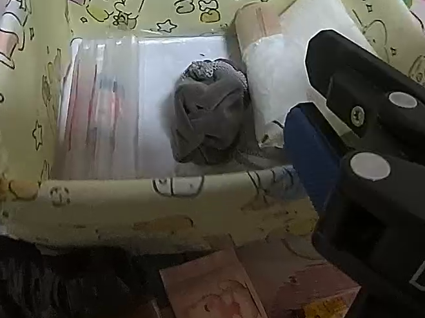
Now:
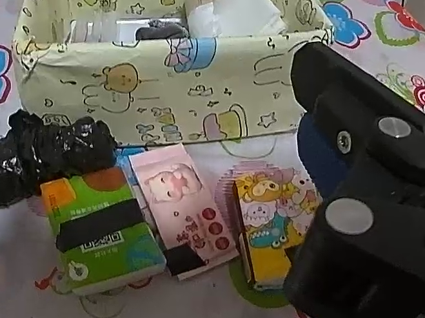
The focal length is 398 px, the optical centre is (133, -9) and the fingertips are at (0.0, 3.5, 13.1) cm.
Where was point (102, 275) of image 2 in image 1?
out of view
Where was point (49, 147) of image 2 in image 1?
[46, 289]
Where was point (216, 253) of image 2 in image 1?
out of view
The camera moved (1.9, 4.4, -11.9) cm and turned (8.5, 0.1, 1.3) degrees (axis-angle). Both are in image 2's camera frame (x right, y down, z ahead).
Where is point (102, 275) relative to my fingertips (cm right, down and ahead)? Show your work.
Same point in image 1: out of view, so can't triangulate
Depth ≈ 16.8 cm
Right of the camera ≈ -1.6 cm
Down from the camera ≈ 14.8 cm
From the fingertips = (right, down, depth) - fingertips = (-1.6, 14.8, 16.8) - (0.0, 3.5, 13.1) = (-1.6, 11.3, 3.7) cm
Would closing now pinch that exact spot? no
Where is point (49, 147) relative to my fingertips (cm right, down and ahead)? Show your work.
Same point in image 1: (46, 289)
Lens distortion: too large to triangulate
Depth ≈ 21.5 cm
Right of the camera ≈ -4.9 cm
Down from the camera ≈ 9.1 cm
From the fingertips = (right, down, depth) - fingertips = (-4.9, 9.1, 21.5) - (0.0, 3.5, 13.1) = (-4.9, 5.6, 8.4) cm
Would closing now pinch that exact spot? no
